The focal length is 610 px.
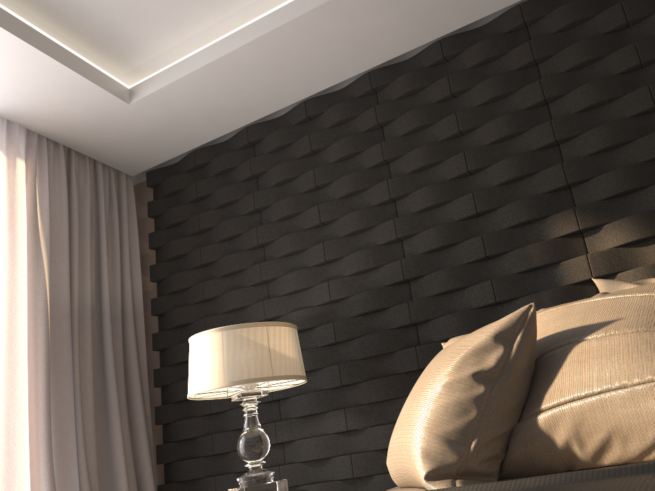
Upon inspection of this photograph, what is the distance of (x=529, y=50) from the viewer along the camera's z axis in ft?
8.44

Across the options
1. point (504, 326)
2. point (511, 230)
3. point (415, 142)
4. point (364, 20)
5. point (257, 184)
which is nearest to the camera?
point (504, 326)

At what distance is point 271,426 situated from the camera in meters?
2.98

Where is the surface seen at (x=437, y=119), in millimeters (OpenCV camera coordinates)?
(515, -590, 2790)

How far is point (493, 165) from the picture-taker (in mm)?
2583

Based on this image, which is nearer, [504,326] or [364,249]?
[504,326]

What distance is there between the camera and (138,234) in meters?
3.92

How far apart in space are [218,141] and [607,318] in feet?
9.14

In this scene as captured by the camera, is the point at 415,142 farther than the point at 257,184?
No

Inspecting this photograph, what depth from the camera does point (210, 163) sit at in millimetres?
3585

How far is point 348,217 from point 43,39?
4.95ft

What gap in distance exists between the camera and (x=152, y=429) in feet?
11.6

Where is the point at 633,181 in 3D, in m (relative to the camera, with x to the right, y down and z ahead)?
(1.18, -0.25, 2.23)

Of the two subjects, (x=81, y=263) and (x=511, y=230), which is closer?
(x=511, y=230)

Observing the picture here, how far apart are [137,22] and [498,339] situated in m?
2.28

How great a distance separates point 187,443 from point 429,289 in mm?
1582

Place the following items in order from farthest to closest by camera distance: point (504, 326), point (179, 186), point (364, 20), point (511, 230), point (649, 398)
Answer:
point (179, 186) > point (364, 20) > point (511, 230) > point (504, 326) > point (649, 398)

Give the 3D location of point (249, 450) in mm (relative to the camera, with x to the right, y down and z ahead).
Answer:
(-291, 775, 2365)

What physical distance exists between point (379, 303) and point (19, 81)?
74.4 inches

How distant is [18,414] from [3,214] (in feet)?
3.08

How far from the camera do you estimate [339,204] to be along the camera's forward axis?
9.91 ft

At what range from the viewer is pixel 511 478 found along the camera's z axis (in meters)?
1.36

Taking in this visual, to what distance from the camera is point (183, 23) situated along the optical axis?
2.87m
